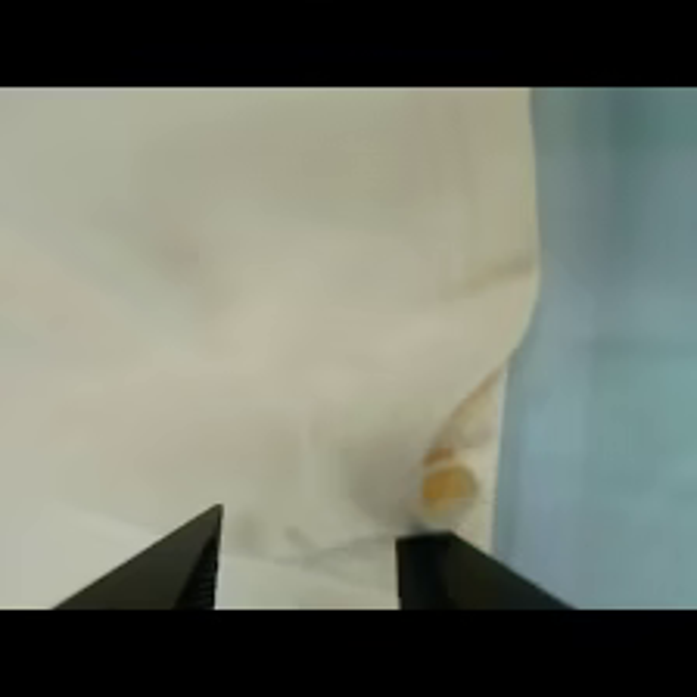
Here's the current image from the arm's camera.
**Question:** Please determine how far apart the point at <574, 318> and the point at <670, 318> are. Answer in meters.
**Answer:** 0.020

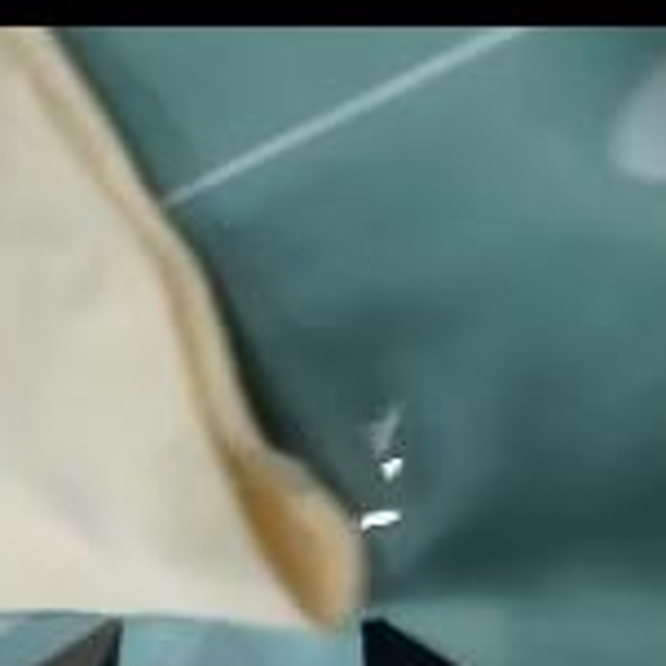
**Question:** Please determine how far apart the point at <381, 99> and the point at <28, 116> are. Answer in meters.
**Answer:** 0.051

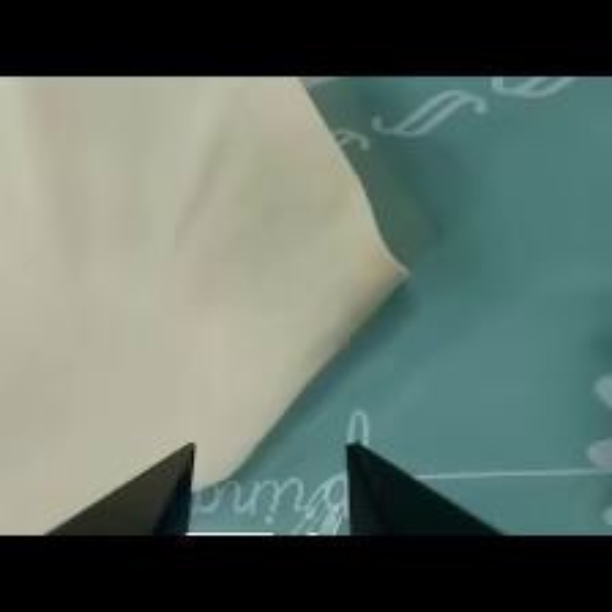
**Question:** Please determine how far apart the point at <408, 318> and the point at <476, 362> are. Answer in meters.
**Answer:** 0.026

